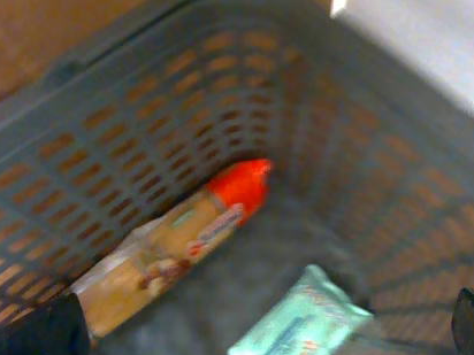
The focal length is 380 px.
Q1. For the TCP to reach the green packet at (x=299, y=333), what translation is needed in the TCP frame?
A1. 2.8cm to the right, 22.7cm down, 19.3cm forward.

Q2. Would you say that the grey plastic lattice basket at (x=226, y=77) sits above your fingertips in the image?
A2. Yes.

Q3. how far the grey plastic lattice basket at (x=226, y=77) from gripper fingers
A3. Approx. 26.5cm.

